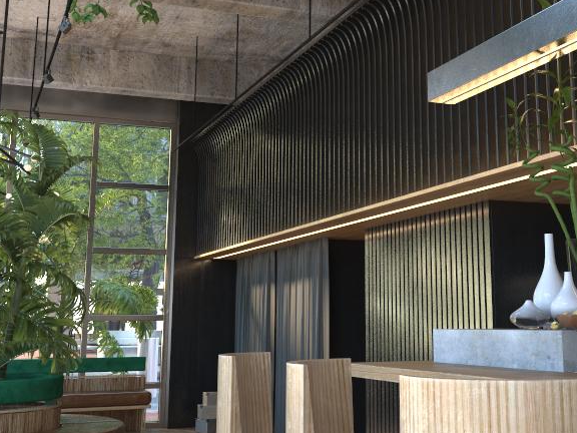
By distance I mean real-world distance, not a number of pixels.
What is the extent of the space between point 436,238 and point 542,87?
2.22 m

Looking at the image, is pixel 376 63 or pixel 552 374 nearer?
pixel 552 374

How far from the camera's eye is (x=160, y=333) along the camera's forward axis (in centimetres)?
1145

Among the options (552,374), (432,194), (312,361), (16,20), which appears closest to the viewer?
(312,361)

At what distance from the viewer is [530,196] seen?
5.72 m

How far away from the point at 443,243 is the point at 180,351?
5601 millimetres

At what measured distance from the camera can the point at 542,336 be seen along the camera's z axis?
11.2 ft

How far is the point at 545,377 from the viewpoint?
2993mm

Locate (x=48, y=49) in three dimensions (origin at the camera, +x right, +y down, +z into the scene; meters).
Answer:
(-2.79, -1.95, 10.48)

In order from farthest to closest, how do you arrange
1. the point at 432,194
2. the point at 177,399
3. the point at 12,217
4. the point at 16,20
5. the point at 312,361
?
the point at 177,399
the point at 16,20
the point at 12,217
the point at 432,194
the point at 312,361

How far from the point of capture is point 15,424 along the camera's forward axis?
6.75 meters

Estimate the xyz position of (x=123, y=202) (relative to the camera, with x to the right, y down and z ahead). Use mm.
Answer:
(-2064, -184, 11462)

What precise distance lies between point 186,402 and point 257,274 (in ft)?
6.41

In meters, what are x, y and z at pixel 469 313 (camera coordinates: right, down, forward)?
(1.24, 0.66, 6.08)

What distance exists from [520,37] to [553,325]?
1.18m

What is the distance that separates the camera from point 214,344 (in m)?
11.4

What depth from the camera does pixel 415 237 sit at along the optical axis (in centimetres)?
686

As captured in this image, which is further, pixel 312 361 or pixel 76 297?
pixel 76 297

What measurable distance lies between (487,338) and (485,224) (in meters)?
2.21

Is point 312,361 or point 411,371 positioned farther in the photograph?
point 411,371

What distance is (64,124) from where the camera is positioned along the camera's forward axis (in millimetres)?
11324

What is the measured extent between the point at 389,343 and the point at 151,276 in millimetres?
4949

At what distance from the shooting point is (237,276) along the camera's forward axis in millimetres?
11373
